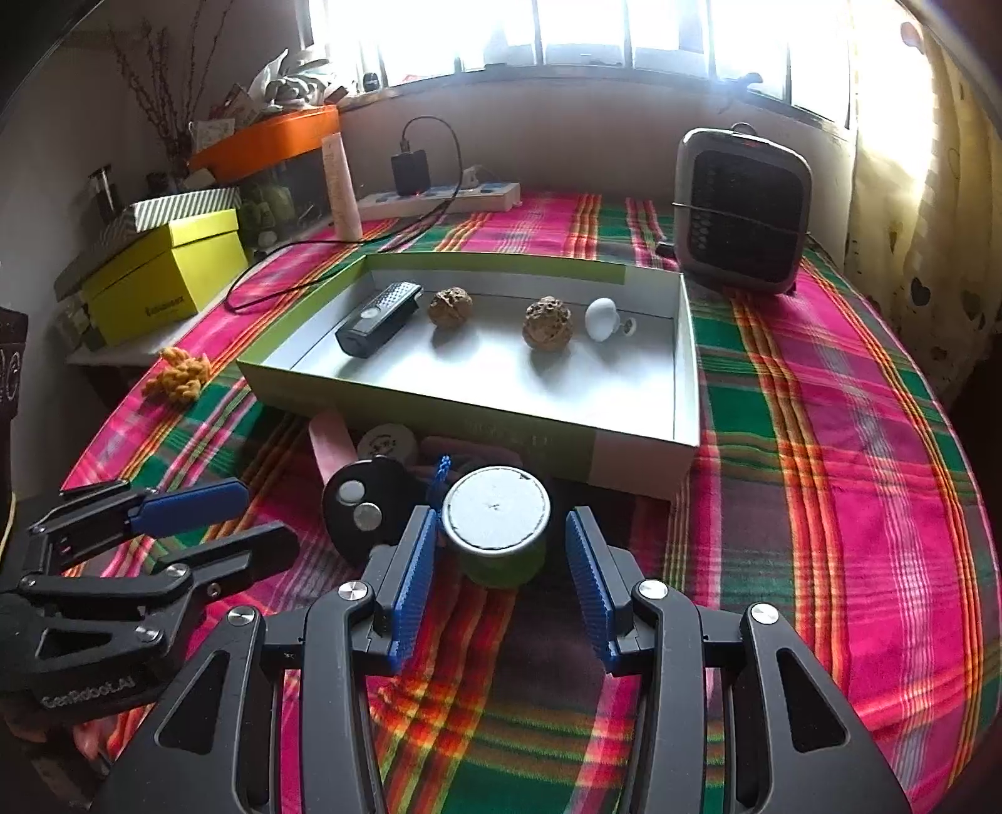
Which one's further back, the yellow box or the white lid at [495, 513]?
Answer:
the yellow box
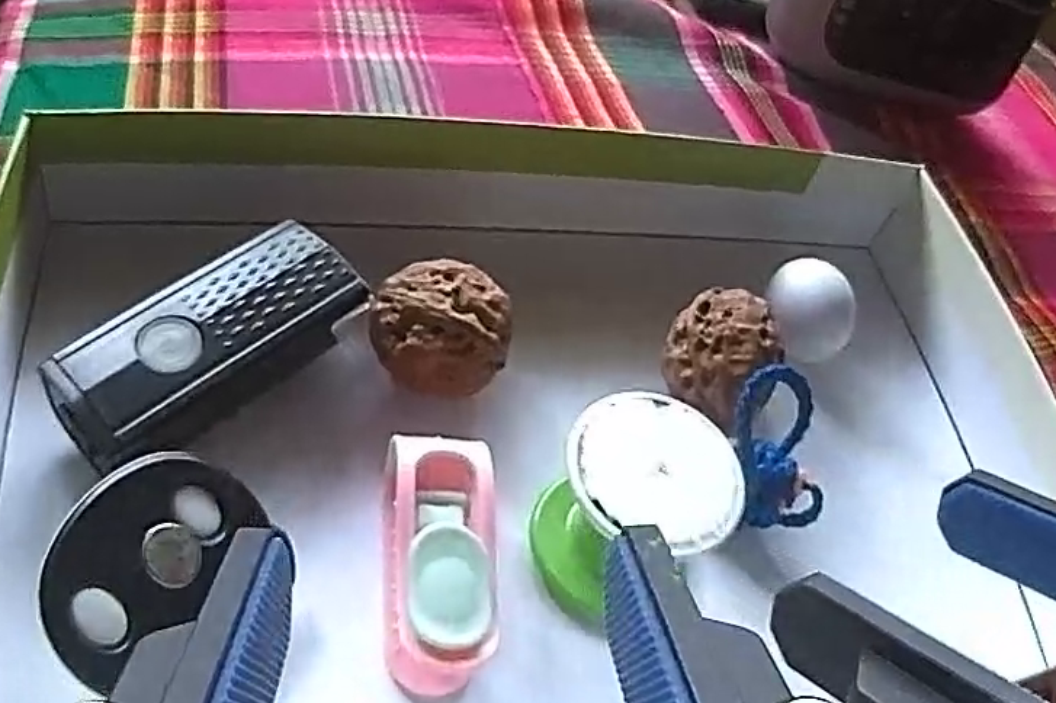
Which one's further back, the shallow white box at [603, 236] or the pink holder?
Answer:
the shallow white box
